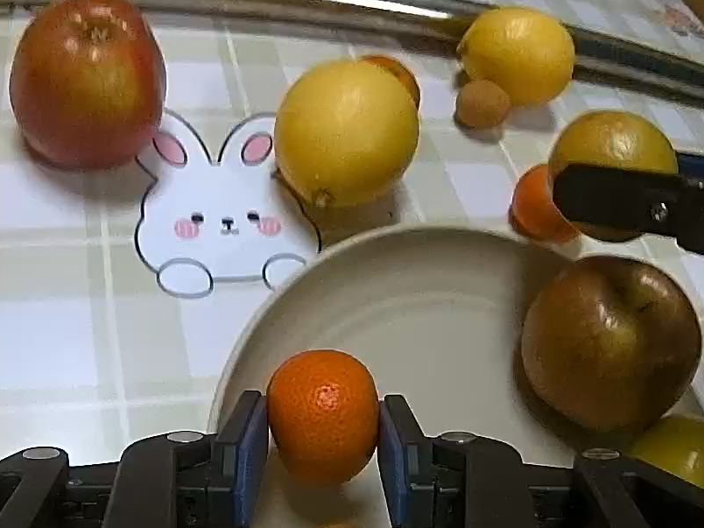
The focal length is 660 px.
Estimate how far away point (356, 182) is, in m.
0.232
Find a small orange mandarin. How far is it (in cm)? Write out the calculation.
Location: (322, 398)
Endpoints: (320, 350), (327, 484)
Span in pixels = √((327 − 320)² + (484 − 350)²) = 134 px
Actual span ≈ 3.2 cm
Distance = focal length × actual span ÷ span in pixels = 660 × 3.2 ÷ 134 = 15.8 cm
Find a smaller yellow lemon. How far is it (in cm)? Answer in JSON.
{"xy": [517, 47], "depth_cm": 30.8}
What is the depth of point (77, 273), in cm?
21.3
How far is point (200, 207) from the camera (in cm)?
24.4
